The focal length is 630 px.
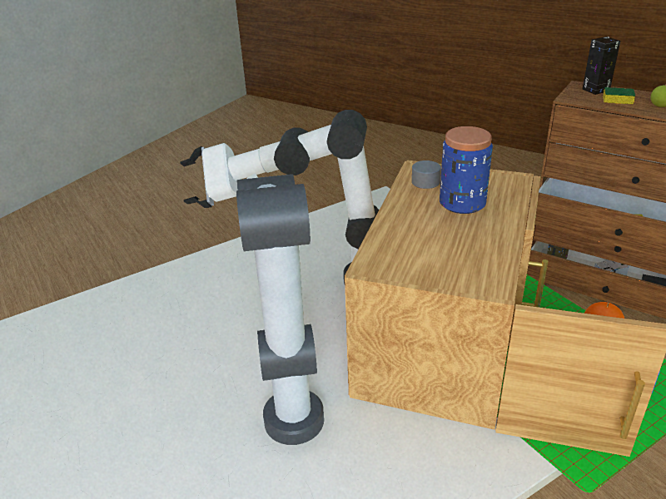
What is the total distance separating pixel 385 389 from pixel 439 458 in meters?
0.153

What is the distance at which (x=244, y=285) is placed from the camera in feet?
4.946

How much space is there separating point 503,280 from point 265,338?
397 millimetres

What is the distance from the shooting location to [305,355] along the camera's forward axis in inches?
40.16

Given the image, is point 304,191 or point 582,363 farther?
point 582,363

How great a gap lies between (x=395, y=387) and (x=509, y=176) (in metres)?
0.504

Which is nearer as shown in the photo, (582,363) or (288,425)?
(582,363)

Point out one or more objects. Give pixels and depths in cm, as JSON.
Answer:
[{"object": "jar", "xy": [465, 169], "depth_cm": 113.6}, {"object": "cylinder", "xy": [426, 174], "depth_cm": 126.2}]

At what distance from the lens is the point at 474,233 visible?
44.75 inches

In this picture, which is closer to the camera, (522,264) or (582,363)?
(582,363)

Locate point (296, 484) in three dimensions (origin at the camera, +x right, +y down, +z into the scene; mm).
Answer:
(-60, 390, 1045)

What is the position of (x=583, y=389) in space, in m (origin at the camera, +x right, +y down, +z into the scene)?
(0.401, 0.224, 1.006)

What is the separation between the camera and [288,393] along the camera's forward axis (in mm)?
1069

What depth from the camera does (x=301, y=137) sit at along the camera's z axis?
1.316 m

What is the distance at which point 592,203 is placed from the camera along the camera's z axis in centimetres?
271.3

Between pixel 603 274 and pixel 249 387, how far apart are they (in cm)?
190.8

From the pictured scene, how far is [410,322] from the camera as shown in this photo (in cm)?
104.6

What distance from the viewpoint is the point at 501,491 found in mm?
1020
